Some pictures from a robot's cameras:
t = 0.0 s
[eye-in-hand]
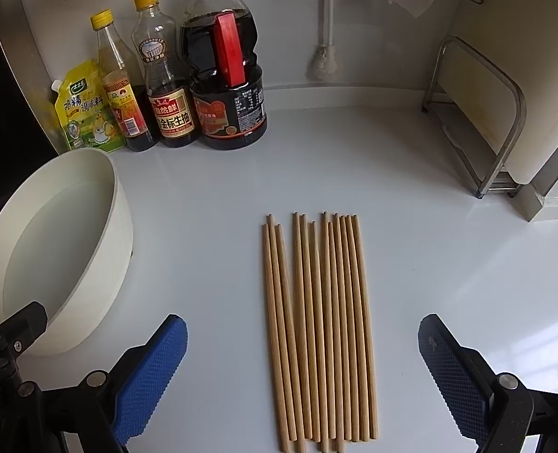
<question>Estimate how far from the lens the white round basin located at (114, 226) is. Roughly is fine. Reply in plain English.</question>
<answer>Close to 26 cm.</answer>
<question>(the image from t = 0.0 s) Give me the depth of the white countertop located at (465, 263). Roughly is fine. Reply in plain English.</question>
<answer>The white countertop located at (465, 263) sits about 28 cm away.</answer>
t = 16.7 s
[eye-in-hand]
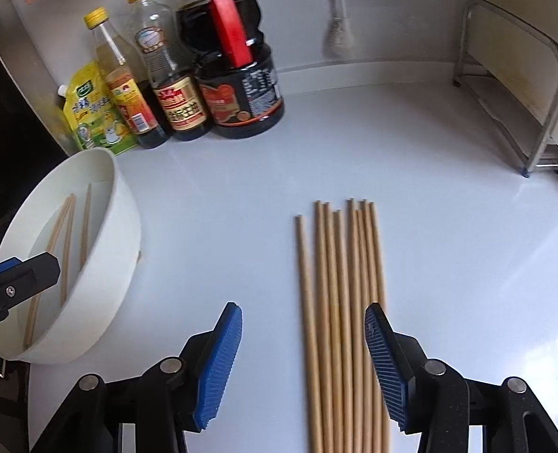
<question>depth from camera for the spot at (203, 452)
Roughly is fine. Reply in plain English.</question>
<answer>Estimated at 17 cm.</answer>
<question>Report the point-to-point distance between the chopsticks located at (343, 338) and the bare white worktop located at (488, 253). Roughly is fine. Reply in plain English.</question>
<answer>My estimate is 16 cm.</answer>
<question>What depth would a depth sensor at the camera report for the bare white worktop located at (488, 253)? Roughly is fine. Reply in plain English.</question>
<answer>21 cm from the camera.</answer>
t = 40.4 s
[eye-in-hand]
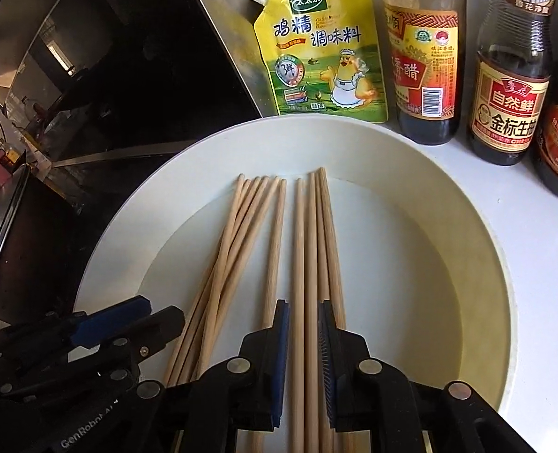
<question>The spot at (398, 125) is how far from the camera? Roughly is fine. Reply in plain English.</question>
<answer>Looks like 27 cm.</answer>
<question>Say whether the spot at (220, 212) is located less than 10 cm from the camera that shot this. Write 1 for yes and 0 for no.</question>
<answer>0</answer>
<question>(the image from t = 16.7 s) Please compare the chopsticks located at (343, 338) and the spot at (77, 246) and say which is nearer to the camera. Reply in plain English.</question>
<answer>Looks like the chopsticks located at (343, 338).</answer>
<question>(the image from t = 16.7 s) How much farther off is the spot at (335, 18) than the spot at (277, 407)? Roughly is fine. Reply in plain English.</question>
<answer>13 cm.</answer>
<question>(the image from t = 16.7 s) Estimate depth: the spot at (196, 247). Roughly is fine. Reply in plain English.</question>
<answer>29 cm.</answer>
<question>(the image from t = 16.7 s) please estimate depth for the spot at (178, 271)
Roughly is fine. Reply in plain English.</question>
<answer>That's 28 cm.</answer>
